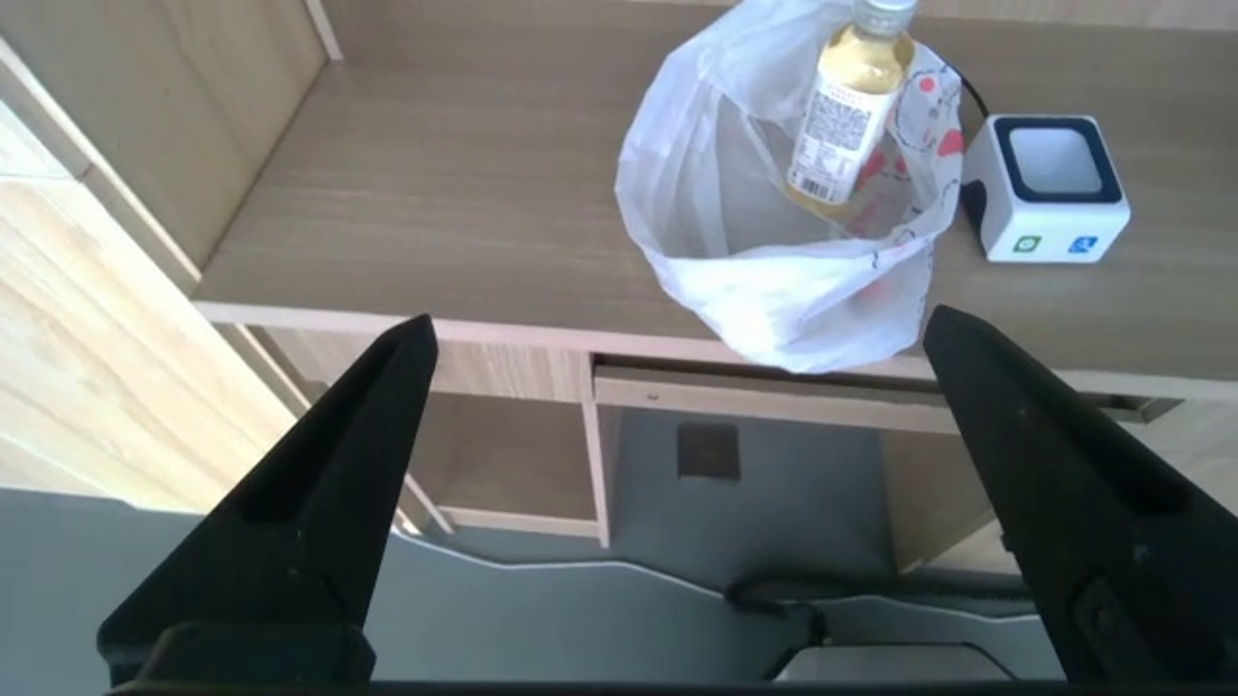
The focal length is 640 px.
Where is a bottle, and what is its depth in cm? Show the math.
Position in the image: (871, 49)
Endpoints: (814, 86), (886, 115)
Size in the image = sqrt((886 - 814)^2 + (115 - 86)^2) = 78 px
Actual size ≈ 5.6 cm
Depth = focal length * actual size / size in the image = 640 * 5.6 / 78 = 45.9 cm
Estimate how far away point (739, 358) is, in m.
0.496
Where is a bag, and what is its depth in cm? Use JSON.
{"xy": [801, 283], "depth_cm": 42.1}
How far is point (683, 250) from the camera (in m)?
0.514
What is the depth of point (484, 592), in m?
1.079
